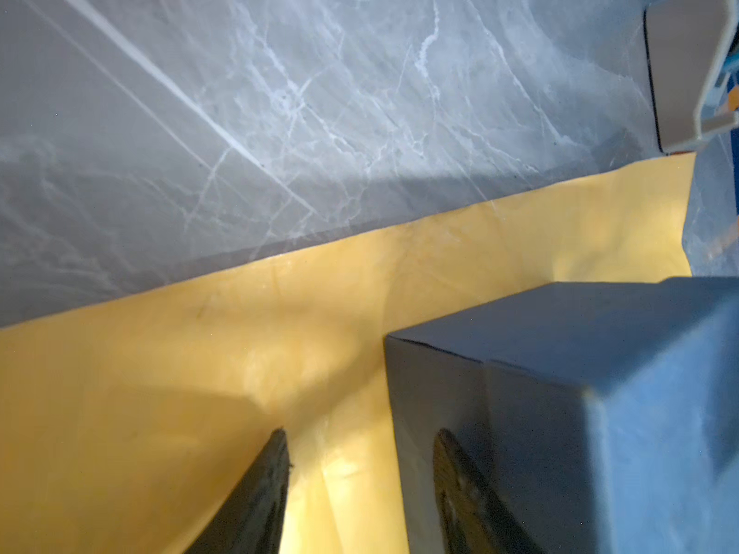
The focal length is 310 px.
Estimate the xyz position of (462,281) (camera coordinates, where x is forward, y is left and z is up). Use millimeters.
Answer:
(148, -44, -2)

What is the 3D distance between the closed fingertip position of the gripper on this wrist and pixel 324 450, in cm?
2.3

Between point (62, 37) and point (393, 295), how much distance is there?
12.0 centimetres

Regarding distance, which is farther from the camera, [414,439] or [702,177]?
[702,177]

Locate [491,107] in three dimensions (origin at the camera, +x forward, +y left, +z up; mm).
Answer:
(162, -64, 83)

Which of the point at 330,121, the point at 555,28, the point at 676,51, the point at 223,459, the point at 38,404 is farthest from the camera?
the point at 676,51

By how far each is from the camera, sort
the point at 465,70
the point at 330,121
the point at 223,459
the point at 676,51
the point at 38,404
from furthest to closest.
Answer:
the point at 676,51, the point at 465,70, the point at 330,121, the point at 223,459, the point at 38,404

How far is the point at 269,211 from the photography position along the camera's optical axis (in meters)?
0.10

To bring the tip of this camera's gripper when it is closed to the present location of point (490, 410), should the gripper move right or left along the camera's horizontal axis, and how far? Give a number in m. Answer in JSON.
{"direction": "right", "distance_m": 0.036}

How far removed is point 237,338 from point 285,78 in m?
0.08

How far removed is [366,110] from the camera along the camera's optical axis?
0.12 metres

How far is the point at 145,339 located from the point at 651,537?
0.14 metres

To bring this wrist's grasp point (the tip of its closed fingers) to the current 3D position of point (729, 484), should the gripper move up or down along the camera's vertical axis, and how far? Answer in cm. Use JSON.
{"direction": "down", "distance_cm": 1.8}

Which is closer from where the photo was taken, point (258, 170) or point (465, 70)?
point (258, 170)

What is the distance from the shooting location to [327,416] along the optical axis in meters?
0.11

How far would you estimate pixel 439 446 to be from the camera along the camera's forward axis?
0.09 m

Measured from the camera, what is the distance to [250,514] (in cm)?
6.4

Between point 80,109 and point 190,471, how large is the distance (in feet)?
0.32

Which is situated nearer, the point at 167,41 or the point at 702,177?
the point at 167,41

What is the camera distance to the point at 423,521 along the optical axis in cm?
11.8

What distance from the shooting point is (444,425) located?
4.07 inches

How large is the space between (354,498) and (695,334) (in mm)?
123

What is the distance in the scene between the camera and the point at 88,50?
0.259 feet

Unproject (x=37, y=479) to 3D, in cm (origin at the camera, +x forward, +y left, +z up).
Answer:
(7.3, 7.9, -4.5)

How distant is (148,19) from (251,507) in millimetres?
121

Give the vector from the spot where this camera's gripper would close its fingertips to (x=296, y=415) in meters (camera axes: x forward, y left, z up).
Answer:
(0.010, 0.023, 0.005)

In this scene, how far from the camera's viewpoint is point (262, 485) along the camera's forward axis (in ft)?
0.24
